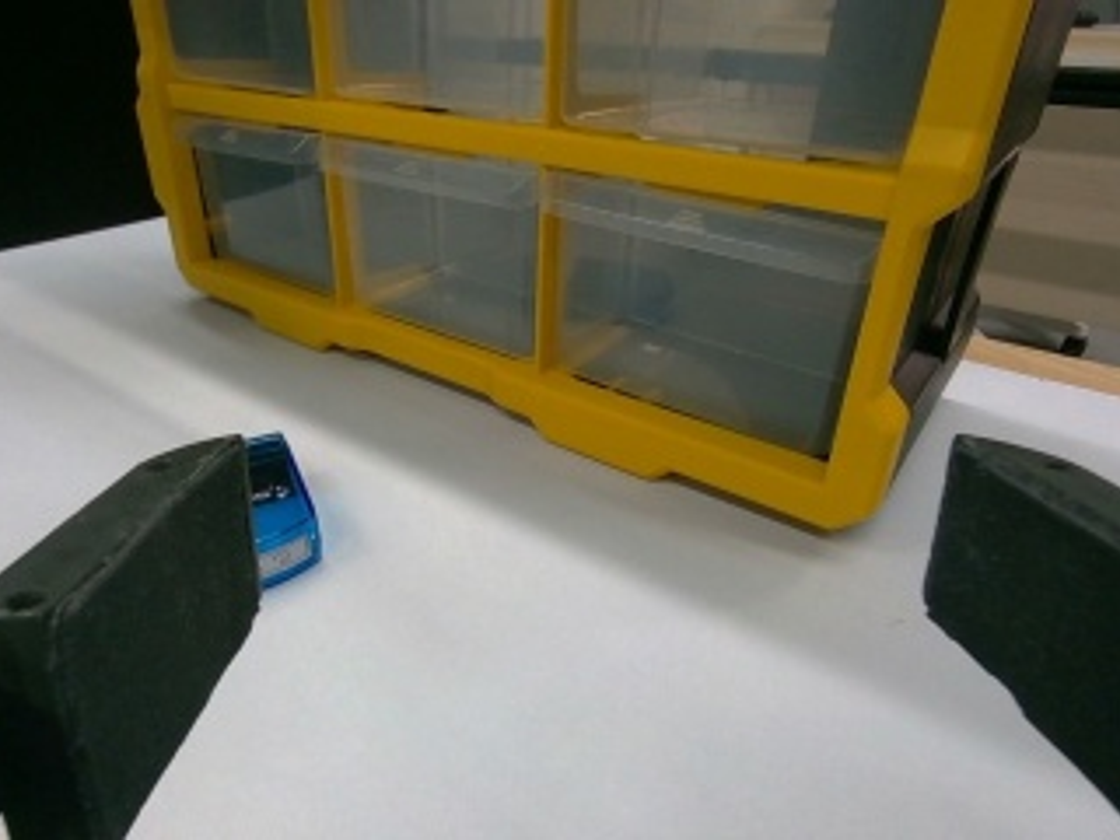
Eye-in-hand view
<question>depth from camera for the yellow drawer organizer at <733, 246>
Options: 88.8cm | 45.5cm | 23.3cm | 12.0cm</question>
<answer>23.3cm</answer>
